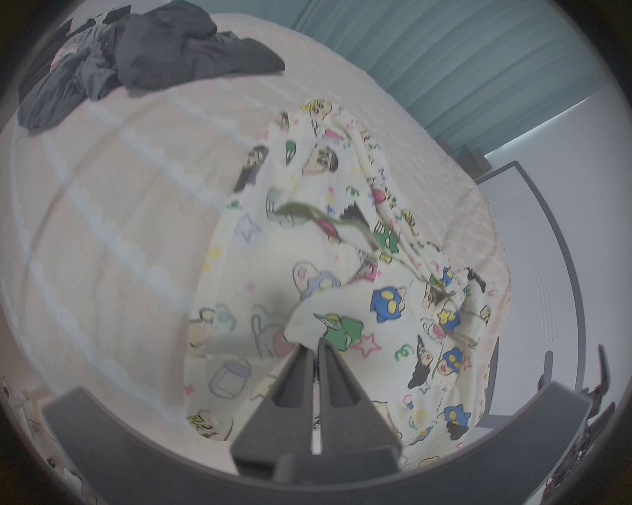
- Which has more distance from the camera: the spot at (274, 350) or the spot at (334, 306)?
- the spot at (334, 306)
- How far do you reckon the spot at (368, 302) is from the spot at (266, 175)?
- 15.7 centimeters
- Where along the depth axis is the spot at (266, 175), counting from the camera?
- 15.5 centimeters
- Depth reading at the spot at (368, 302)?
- 15.2 centimeters
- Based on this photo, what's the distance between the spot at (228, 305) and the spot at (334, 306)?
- 8.2 centimeters
